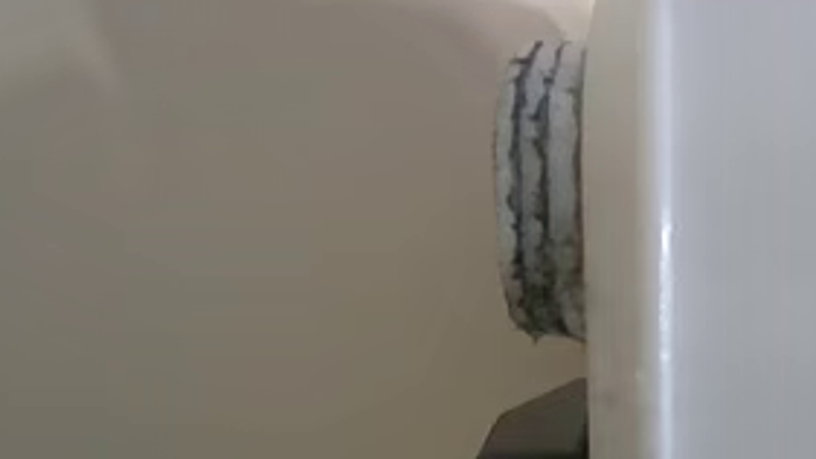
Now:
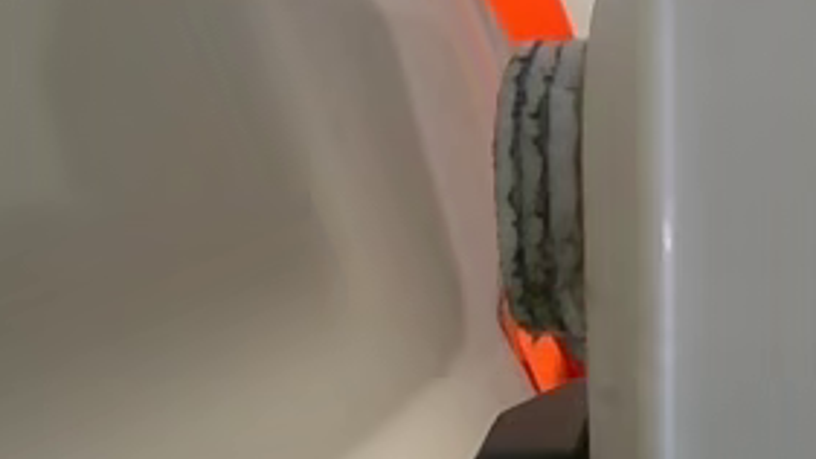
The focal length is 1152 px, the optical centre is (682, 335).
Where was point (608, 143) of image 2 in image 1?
moved
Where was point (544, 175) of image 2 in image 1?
on the gripper
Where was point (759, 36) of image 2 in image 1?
moved
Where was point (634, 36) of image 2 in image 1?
moved
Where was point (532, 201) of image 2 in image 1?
on the gripper
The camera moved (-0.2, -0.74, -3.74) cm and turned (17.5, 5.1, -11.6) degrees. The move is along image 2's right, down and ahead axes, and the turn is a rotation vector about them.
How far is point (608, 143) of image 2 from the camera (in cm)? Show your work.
In image 1: it moved, so can't triangulate
Estimated depth ≈ 6.8 cm
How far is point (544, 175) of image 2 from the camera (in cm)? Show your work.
In image 1: it moves with the camera, so can't triangulate
Estimated depth ≈ 7.3 cm
